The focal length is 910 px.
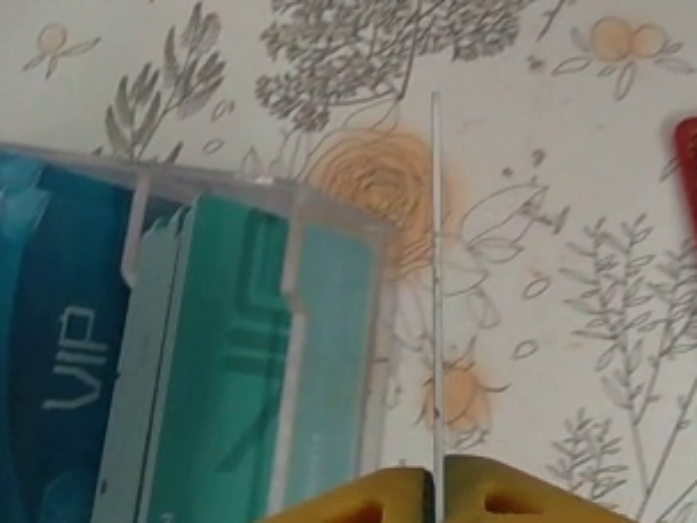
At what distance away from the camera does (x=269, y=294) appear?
198 mm

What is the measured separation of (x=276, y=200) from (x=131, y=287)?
0.04 meters

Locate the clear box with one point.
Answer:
(37, 404)

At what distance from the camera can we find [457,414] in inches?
8.92

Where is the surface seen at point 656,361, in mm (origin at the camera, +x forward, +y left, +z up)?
(223, -77, -25)

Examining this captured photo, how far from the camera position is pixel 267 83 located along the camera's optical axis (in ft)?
0.81

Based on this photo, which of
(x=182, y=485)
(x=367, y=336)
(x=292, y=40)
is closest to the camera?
(x=182, y=485)

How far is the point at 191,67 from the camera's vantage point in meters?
0.25

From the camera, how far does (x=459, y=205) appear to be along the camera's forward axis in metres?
0.23

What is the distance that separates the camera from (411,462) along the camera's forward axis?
0.743ft

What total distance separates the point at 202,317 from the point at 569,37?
12.6 centimetres

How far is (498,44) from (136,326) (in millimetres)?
123

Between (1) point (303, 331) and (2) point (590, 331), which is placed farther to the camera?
(2) point (590, 331)

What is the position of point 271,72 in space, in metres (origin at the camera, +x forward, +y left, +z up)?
(0.247, 0.021, 0.052)

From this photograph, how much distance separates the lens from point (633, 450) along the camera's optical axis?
8.66 inches

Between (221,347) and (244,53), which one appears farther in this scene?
(244,53)

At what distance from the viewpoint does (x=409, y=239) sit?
0.23 m

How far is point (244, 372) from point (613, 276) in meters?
0.10
